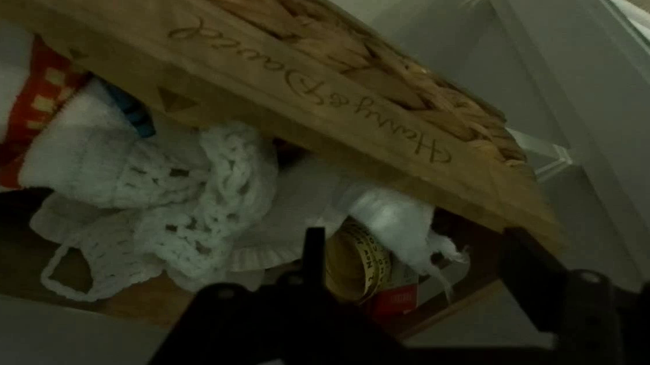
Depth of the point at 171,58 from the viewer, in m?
0.133 m
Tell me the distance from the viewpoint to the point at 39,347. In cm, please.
44.2 cm
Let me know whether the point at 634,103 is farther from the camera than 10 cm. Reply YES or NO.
YES
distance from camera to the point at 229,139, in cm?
17.2 cm
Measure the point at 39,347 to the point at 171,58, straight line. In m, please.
0.447 m
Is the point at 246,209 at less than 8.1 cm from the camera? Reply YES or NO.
NO
